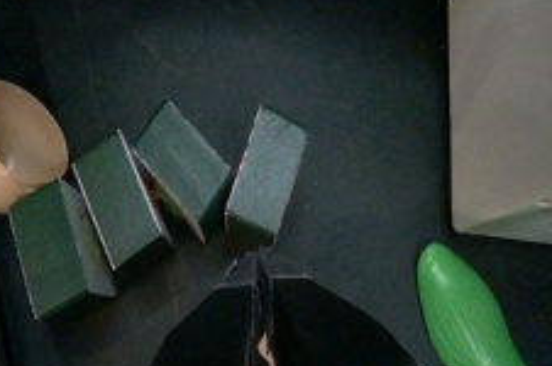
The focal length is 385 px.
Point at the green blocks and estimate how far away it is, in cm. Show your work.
Pixel: (142, 186)
Edges: (88, 214), (144, 188)
Span in the image = sqrt((144 - 88)^2 + (214 - 188)^2) = 62 px
Physical span ≈ 2.2 cm
Depth = focal length * physical span / span in the image = 385 * 2.2 / 62 = 13.7 cm
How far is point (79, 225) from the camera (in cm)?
15.1
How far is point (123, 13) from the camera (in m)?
0.198
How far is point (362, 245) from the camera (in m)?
0.178
